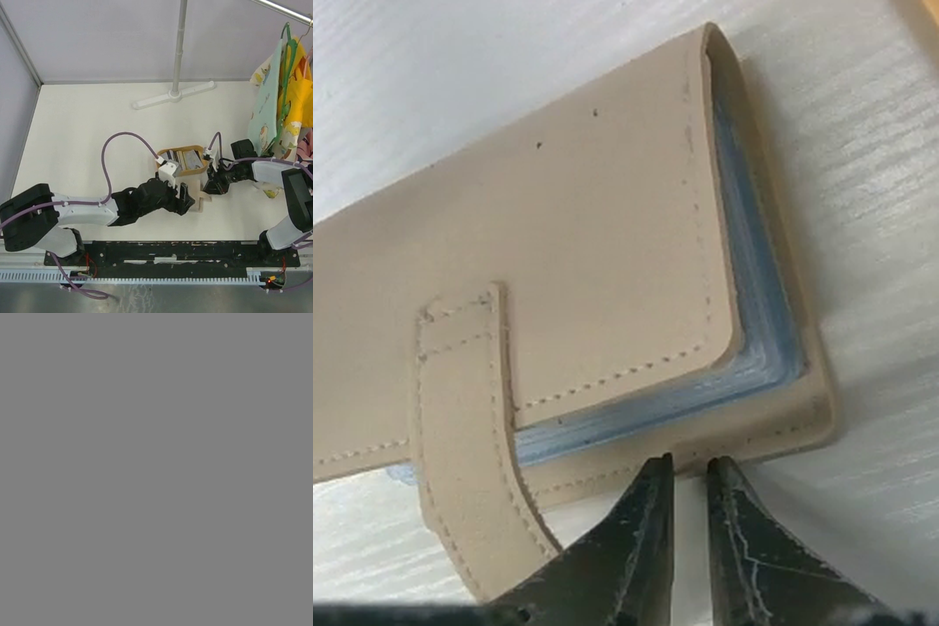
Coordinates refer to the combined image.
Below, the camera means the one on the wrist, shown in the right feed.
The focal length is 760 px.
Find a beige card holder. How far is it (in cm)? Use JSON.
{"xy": [520, 278], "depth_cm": 13.0}
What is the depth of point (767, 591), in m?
0.08
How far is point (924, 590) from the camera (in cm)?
13.7
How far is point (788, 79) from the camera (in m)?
0.15
